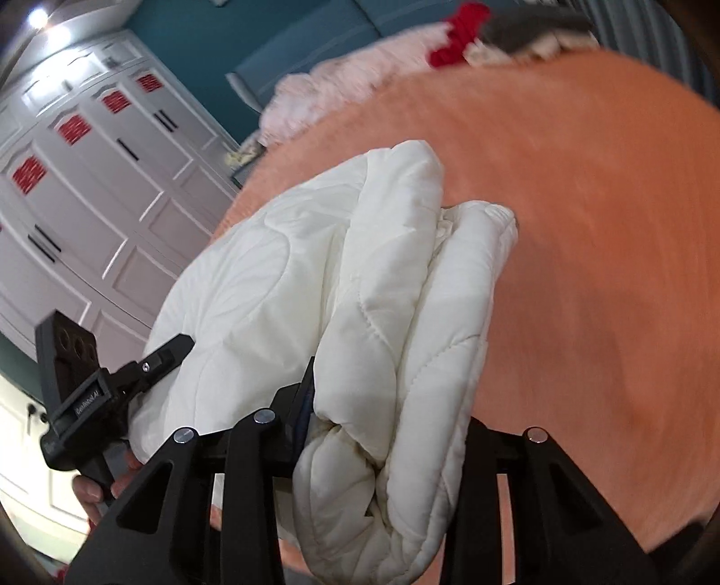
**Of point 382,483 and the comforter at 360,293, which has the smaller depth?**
Out of point 382,483 and the comforter at 360,293, closest to the camera is point 382,483.

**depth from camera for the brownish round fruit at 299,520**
I can't tell, because I don't see any brownish round fruit.

